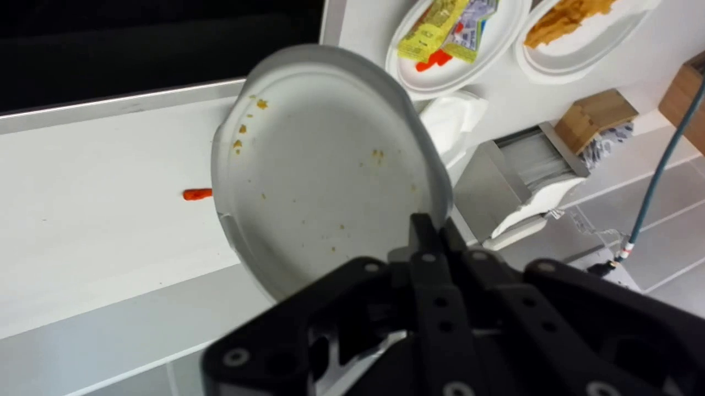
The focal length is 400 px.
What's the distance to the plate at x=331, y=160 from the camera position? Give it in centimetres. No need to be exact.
20 centimetres
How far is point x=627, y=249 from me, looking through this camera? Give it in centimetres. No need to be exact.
75 centimetres
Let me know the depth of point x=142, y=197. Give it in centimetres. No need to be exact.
40 centimetres
